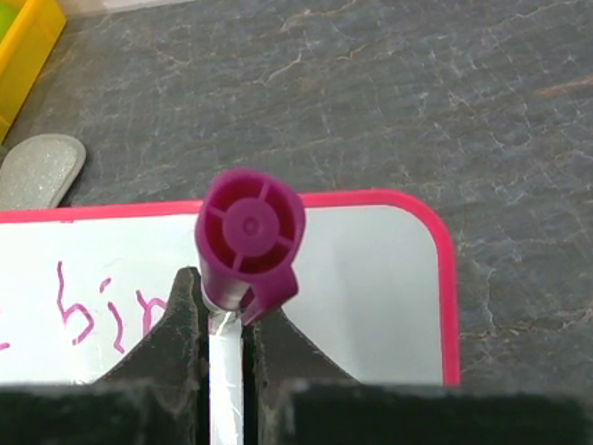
* **camera-to-pixel x=11, y=289 distance (cm):** 23.3
* **estimated depth of pixel x=491, y=210 (cm):** 38.0
* **camera depth of pixel x=71, y=287 (cm):** 22.7
